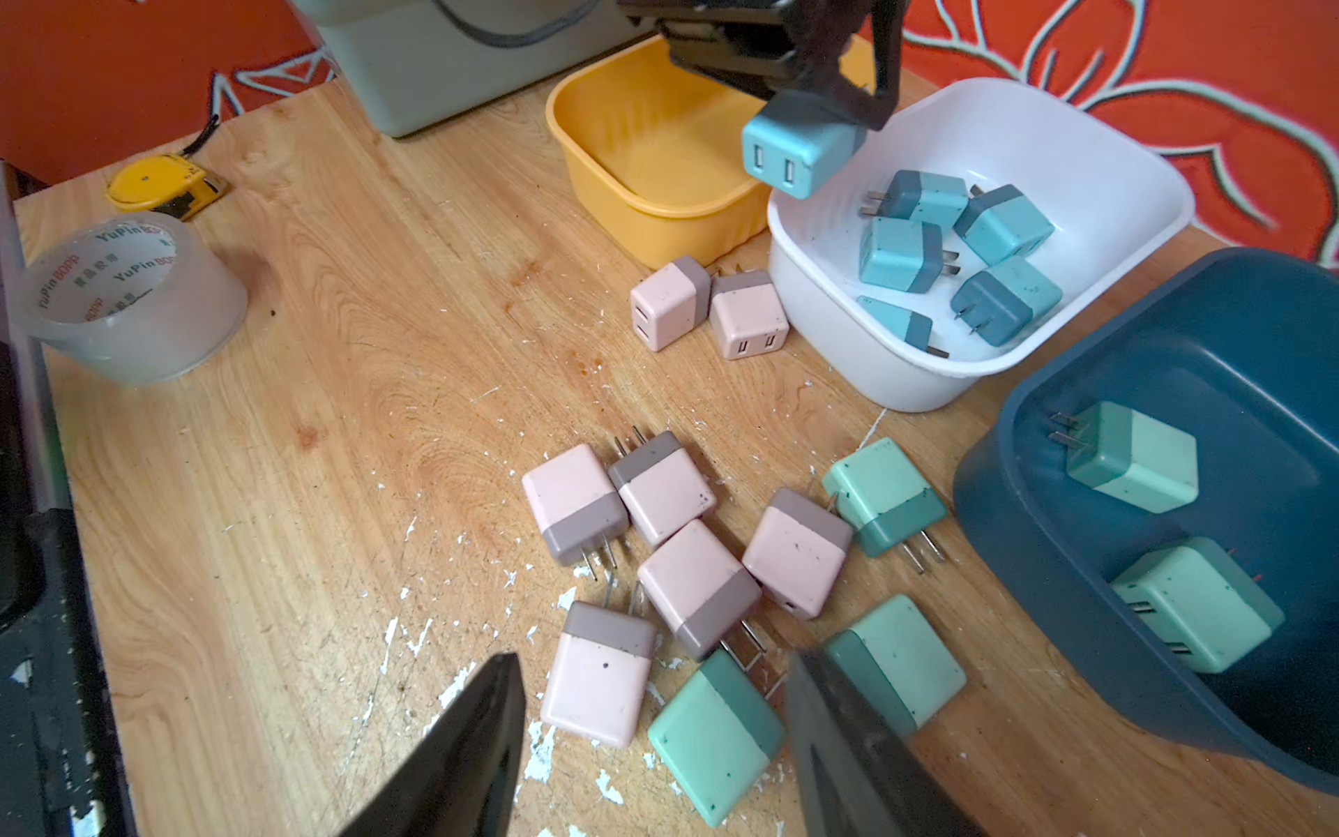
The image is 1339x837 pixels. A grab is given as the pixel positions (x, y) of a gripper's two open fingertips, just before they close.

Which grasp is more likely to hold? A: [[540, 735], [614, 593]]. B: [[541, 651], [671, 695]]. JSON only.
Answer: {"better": "A", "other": "blocked"}

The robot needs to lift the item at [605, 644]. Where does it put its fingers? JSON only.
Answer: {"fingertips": [[580, 750], [617, 601]]}

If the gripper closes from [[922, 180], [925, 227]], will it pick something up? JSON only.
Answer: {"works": true}

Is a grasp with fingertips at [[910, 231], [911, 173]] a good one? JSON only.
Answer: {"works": true}

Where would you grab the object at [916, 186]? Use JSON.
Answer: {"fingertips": [[865, 211], [982, 193]]}

